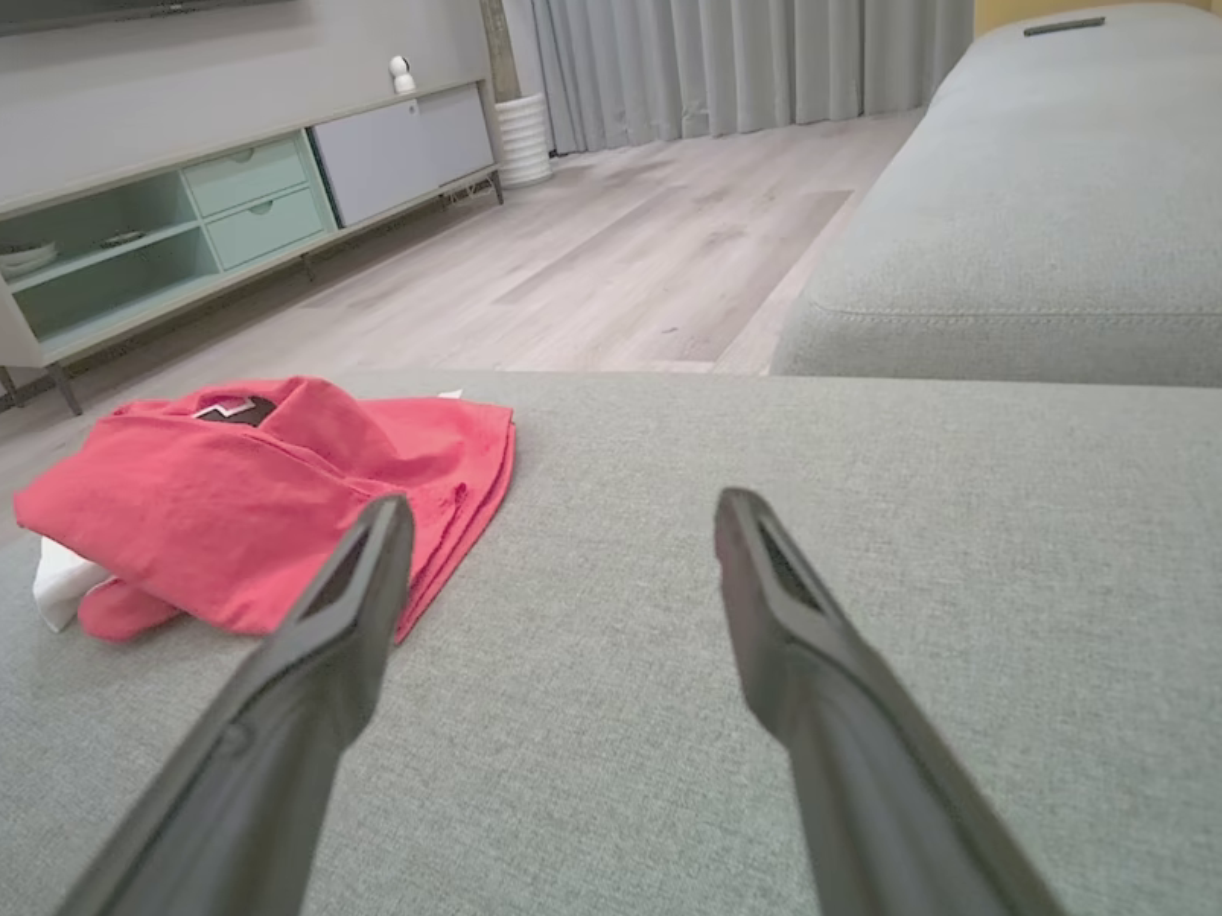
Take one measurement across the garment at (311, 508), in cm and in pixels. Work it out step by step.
Physical size ≈ 19.9 cm
Edge pixels: (15, 508), (495, 508)
Apparent size = 495 - 15 = 480 px
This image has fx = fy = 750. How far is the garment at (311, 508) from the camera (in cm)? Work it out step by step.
Depth = focal length · physical size / apparent size = 750 · 19.9 / 480 = 31.1 cm
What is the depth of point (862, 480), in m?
0.298
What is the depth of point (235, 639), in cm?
29.7
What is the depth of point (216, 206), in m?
2.093
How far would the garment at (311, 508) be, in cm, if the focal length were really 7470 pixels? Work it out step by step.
Depth = focal length · physical size / apparent size = 7470 · 19.9 / 480 = 309.7 cm
